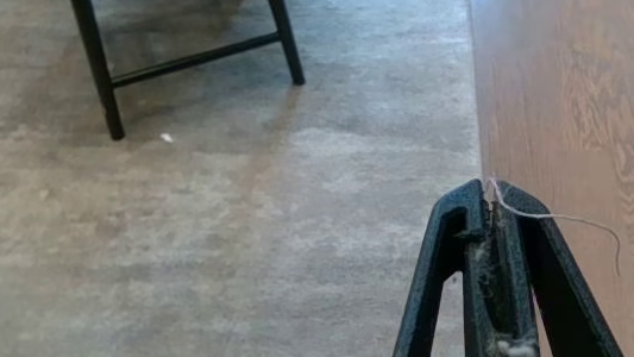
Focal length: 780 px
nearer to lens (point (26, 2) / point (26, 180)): point (26, 180)
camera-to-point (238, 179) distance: 158 centimetres
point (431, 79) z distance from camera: 174 centimetres
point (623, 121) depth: 160 centimetres
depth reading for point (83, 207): 156 centimetres
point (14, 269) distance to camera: 147 centimetres
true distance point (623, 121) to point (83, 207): 112 centimetres
